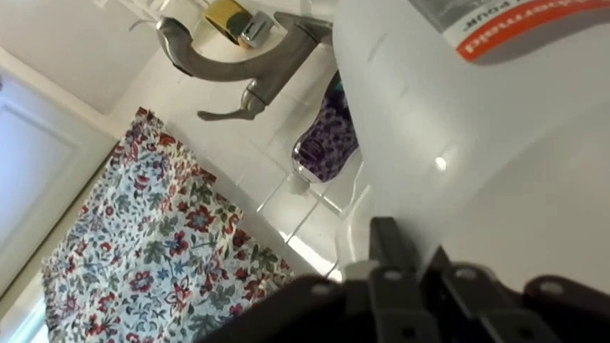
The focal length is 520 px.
distance camera to the purple bottle at pixel 327,135 (inches): 24.9
the surface at 22,244 depth from viewpoint (inches): 77.4
range to the surface at 171,1 (inches): 52.2
the surface at 179,306 to the purple bottle at pixel 327,135 straight line (inches): 12.9
the surface at 217,67/the surface at 433,334 farther from lens: surface at 217,67
the surface at 27,231 distance from lens (inches): 76.9
